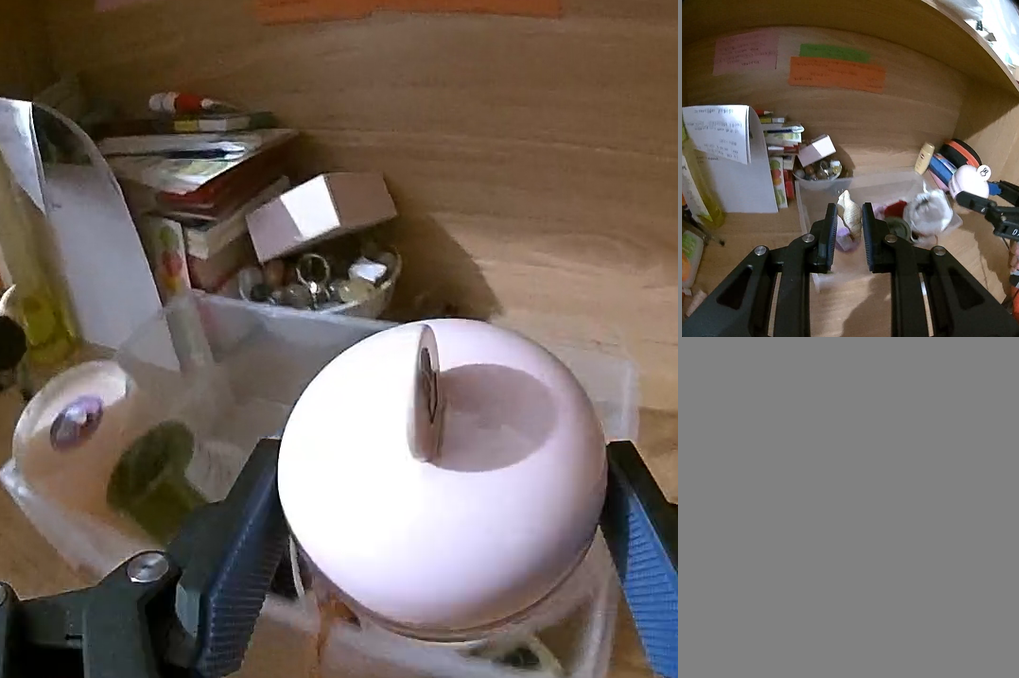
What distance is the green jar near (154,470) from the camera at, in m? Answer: 0.192 m
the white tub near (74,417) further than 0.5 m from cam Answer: No
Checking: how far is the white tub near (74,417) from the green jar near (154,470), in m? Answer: 0.065 m
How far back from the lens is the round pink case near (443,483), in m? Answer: 0.085 m
